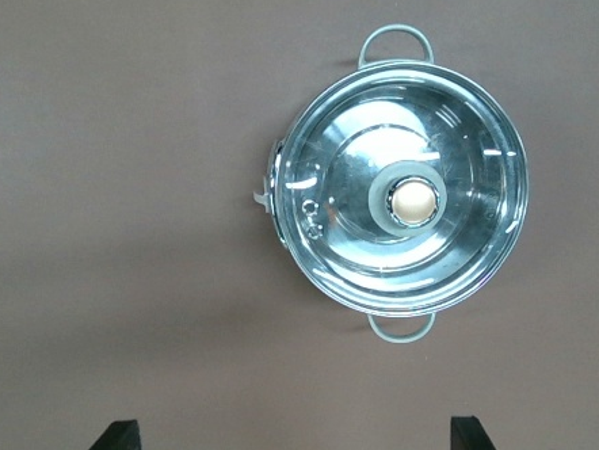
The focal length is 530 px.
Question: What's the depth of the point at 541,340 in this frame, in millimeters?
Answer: The camera is 647 mm from the point at 541,340.

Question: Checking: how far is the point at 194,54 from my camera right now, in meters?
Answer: 0.601 m.

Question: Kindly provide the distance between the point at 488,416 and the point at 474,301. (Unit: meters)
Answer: Estimated: 0.160 m.

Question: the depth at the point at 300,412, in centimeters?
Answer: Depth: 66.8 cm.

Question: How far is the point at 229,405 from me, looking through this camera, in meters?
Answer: It's roughly 0.667 m from the lens.

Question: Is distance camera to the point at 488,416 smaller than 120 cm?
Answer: yes

